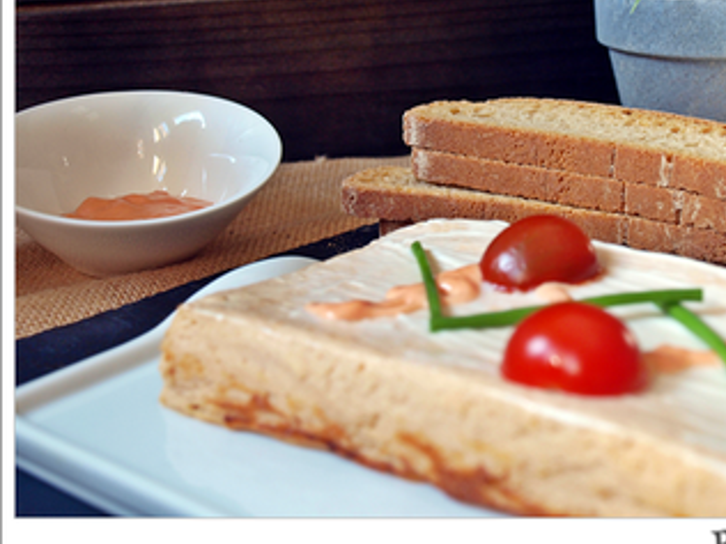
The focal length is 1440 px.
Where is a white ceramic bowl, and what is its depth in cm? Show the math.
Position in the image: (136, 166)
Endpoints: (17, 191), (281, 150)
Size in pixels = √((281 − 17)² + (191 − 150)²) = 267 px
True size ≈ 8.2 cm
Distance from the camera = focal length × true size / size in pixels = 1440 × 8.2 / 267 = 44.2 cm
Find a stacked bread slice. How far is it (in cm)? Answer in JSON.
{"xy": [614, 182], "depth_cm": 41.7}
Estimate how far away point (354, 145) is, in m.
0.56
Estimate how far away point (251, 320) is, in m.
0.32
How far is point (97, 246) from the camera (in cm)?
39.8
